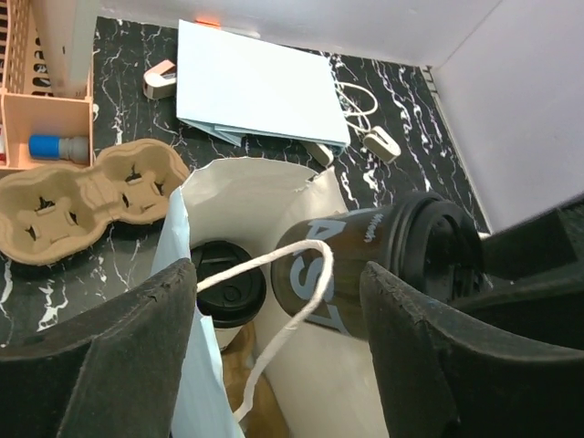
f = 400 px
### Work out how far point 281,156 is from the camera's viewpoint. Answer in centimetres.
About 62.3cm

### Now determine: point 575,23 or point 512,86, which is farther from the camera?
Point 512,86

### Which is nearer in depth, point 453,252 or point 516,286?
Point 516,286

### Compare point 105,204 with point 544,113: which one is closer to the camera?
Point 105,204

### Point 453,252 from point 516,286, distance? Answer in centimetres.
About 7.0cm

